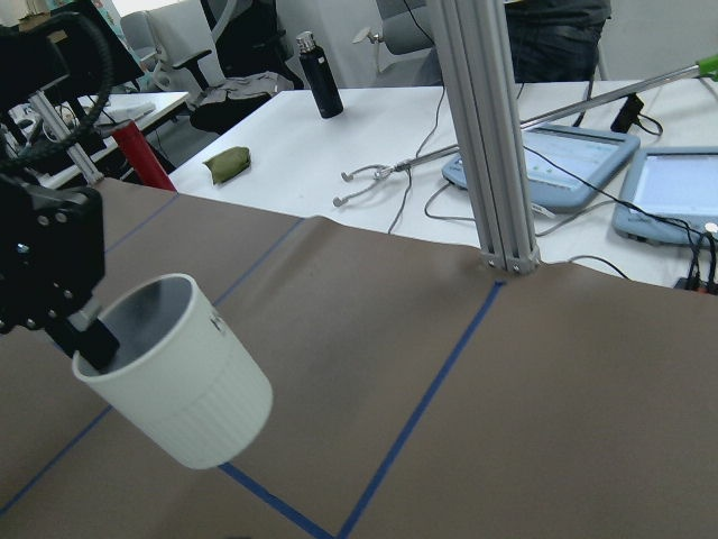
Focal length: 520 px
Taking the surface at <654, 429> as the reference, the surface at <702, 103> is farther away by 51.4 centimetres.
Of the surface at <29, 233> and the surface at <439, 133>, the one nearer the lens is the surface at <29, 233>.
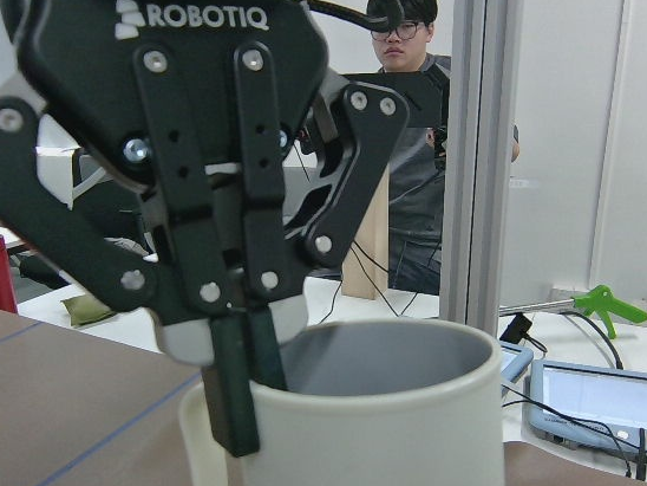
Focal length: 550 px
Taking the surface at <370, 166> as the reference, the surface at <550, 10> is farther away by 197.1 centimetres.
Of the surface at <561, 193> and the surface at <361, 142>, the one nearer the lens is the surface at <361, 142>.
